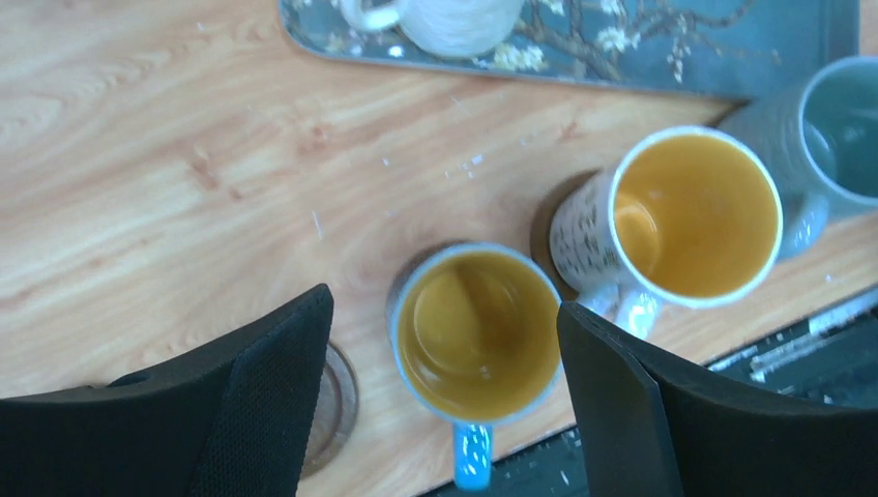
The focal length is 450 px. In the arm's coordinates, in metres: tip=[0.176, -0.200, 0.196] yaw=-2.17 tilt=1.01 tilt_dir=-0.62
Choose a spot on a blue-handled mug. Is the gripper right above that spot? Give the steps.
Blue-handled mug: at (476, 337)
Spot straight below the gripper: (439, 312)
Error right in the picture ≈ 0.028 m
Error up in the picture ≈ -0.017 m
Picture right, in the arm's axes = (cos(yaw), sin(yaw)) = (cos(-2.17), sin(-2.17)) = (-0.564, -0.826)
Picture up, in the arm's axes = (-sin(yaw), cos(yaw)) = (0.826, -0.564)
Move = error right × picture right + error up × picture up = 0.028 × (-0.564, -0.826) + (-0.017) × (0.826, -0.564) = (-0.030, -0.014) m
New position = tip + move = (0.176, -0.200) + (-0.030, -0.014) = (0.146, -0.214) m
Length of the move = √((-0.030)² + (-0.014)²) = 0.033 m
Lined up (within 0.02 m)? 0.033 ≥ 0.02, so no
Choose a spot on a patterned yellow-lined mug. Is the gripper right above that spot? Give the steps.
Patterned yellow-lined mug: at (694, 212)
Spot straight below the gripper: (439, 312)
Error right in the picture ≈ 0.154 m
Error up in the picture ≈ 0.063 m
Picture right, in the arm's axes = (cos(yaw), sin(yaw)) = (cos(-2.17), sin(-2.17)) = (-0.564, -0.826)
Picture up, in the arm's axes = (-sin(yaw), cos(yaw)) = (0.826, -0.564)
Move = error right × picture right + error up × picture up = 0.154 × (-0.564, -0.826) + 0.063 × (0.826, -0.564) = (-0.035, -0.163) m
New position = tip + move = (0.176, -0.200) + (-0.035, -0.163) = (0.141, -0.363) m
Length of the move = √((-0.035)² + (-0.163)²) = 0.167 m
Lined up (within 0.02 m)? 0.167 ≥ 0.02, so no
